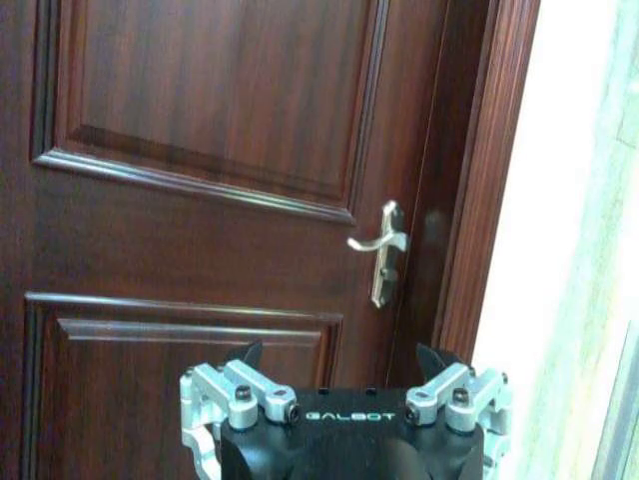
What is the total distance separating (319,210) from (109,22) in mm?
323

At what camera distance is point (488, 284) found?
0.55m

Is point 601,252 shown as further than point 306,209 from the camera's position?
Yes

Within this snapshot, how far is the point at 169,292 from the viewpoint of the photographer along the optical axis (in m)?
0.45

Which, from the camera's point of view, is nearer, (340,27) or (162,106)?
(162,106)

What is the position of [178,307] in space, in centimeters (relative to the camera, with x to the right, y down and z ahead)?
(-20.6, 6.8, 46.1)

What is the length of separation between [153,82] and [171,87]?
21 mm

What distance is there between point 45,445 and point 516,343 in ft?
2.45

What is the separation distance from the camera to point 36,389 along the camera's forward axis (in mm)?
415

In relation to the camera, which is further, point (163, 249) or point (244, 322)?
point (244, 322)

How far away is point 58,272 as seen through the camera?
0.41 m

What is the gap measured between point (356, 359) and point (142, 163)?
0.41 meters

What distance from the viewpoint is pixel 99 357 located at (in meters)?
0.43

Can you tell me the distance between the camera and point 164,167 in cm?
43.1

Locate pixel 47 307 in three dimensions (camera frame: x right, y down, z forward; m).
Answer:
(-0.346, 0.061, 0.406)

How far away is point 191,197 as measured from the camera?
44.8 centimetres

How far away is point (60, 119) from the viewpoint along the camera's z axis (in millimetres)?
384

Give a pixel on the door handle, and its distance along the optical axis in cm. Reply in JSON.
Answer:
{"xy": [383, 251], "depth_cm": 55.5}
